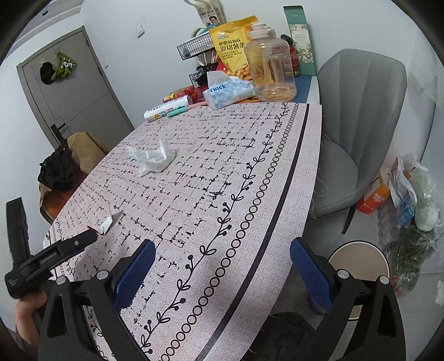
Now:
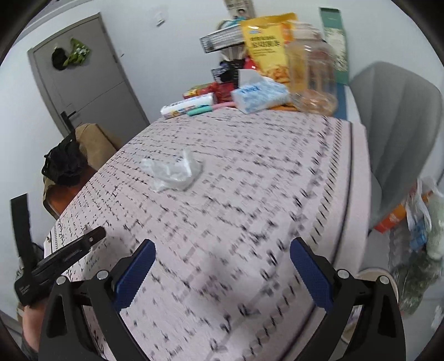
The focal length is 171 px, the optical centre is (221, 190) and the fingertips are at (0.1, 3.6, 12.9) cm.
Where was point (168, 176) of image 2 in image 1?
[148, 159]
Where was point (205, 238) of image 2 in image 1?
[176, 201]
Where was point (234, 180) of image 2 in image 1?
[200, 158]
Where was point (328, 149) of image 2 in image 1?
[281, 126]
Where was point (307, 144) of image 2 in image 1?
[263, 125]
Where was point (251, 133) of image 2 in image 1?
[217, 123]
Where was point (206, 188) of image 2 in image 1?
[178, 167]
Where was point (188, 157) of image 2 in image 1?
[164, 145]
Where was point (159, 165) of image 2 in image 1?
[140, 152]
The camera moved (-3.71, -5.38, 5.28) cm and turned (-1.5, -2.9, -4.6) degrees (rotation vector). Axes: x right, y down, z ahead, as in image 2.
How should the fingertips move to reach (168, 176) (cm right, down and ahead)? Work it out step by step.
Same point in image 1: (148, 159)
Lens distortion: too large to triangulate
Depth by eye ≈ 24.1 cm
Right of the camera ≈ -7.8 cm
Down from the camera ≈ -2.1 cm
From the fingertips = (right, down, depth) − fingertips = (-7.8, -2.1, 24.1) − (0.1, 3.6, 12.9) = (-7.9, -5.7, 11.2) cm
If I closed now, would that point be between the fingertips? no
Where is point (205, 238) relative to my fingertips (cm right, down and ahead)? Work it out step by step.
Same point in image 1: (176, 201)
Lens distortion: small
Without the rotation = (176, 201) rotated by (1.5, 2.9, 4.6) degrees = (185, 193)
Disparity in y = 193 − 238 = -45 px
Pixels from centre = 193 − 190 = 3 px
Depth = (focal length × move down − pixels from centre × move ahead) ÷ disparity = (171 × (-5.38) − 3 × 5.28) ÷ (-45) = (-919.98 − 15.84) ÷ (-45) = -935.82 ÷ (-45) = 20.8 cm
Right of the camera ≈ -2.1 cm
Down from the camera ≈ 6.0 cm
From the fingertips = (right, down, depth) − fingertips = (-2.1, 6.0, 20.8) − (0.1, 3.6, 12.9) = (-2.2, 2.4, 7.9) cm
If I closed now, would that point be between the fingertips? no
